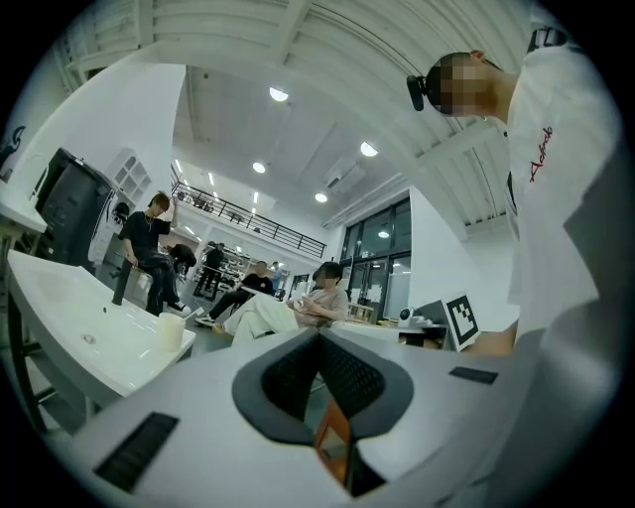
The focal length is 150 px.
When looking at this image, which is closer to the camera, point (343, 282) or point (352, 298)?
point (352, 298)

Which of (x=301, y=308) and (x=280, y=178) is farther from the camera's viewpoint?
(x=280, y=178)

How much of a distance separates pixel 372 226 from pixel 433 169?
13.419 feet

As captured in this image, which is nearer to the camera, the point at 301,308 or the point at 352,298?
the point at 301,308

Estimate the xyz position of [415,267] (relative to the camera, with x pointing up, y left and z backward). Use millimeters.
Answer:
(-350, -2241, -3065)

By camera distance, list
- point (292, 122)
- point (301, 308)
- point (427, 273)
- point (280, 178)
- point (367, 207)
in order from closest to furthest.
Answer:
point (301, 308) → point (427, 273) → point (292, 122) → point (367, 207) → point (280, 178)

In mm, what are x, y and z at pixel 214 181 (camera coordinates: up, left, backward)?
(3798, 5459, -6637)

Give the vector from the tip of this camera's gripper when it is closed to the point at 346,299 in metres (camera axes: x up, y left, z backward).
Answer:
(-0.359, -0.250, -1.154)

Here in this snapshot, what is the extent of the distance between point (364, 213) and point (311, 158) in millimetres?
2970

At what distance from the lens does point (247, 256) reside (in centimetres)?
595.1

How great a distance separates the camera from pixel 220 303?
5.822 ft

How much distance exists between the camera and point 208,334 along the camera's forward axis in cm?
129.5

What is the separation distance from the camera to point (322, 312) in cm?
109.9

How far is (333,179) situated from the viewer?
4.802 m

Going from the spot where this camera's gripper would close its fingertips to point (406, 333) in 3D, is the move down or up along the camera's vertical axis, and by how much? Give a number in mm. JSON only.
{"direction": "down", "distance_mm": 34}

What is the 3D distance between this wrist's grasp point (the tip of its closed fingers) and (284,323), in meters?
1.074

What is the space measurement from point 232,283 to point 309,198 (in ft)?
16.625

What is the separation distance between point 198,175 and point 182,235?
3.406 metres

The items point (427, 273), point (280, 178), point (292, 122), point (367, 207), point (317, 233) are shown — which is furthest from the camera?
point (317, 233)

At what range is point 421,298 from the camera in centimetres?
269.3

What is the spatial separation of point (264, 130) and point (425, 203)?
563.7 centimetres

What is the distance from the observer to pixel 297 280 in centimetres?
815.4

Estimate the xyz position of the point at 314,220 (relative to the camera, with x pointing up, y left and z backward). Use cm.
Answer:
(164.6, 17.0, -771.7)

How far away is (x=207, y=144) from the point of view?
4.815 meters

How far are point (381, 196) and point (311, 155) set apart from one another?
299.9cm

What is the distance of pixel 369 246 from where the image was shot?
5.297 m

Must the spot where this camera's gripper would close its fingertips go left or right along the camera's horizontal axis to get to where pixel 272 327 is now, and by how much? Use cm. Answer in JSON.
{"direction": "left", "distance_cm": 35.0}
